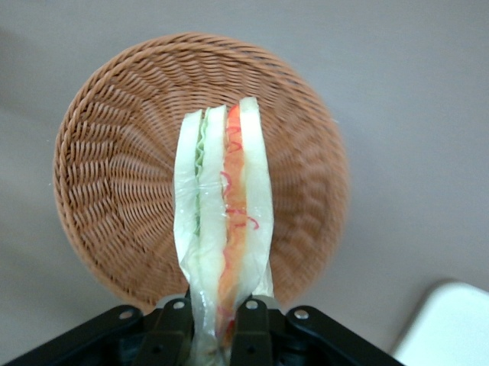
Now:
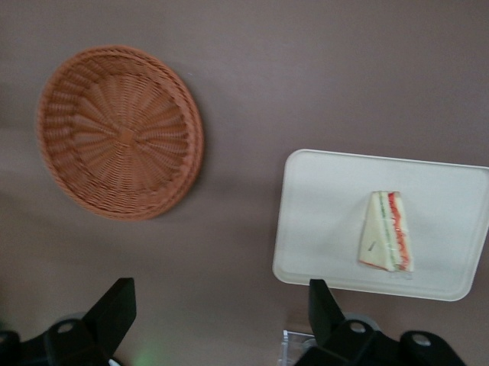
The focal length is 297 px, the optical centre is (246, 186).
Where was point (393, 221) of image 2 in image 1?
out of view
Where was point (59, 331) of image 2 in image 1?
on the gripper
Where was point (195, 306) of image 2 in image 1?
out of view
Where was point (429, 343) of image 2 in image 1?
on the gripper
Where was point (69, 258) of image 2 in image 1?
[45, 324]
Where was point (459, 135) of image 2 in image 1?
out of view
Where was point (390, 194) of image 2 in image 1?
out of view
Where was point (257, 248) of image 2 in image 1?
out of view
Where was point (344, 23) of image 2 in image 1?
out of view
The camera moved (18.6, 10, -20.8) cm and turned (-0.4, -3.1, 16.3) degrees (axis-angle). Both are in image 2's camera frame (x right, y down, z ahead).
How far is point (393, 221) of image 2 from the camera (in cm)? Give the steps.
Match in image 1: out of view, so can't triangulate
Estimated depth ≈ 49.9 cm
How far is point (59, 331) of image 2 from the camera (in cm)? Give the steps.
Match in image 1: it moves with the camera, so can't triangulate
Estimated depth ≈ 10.1 cm
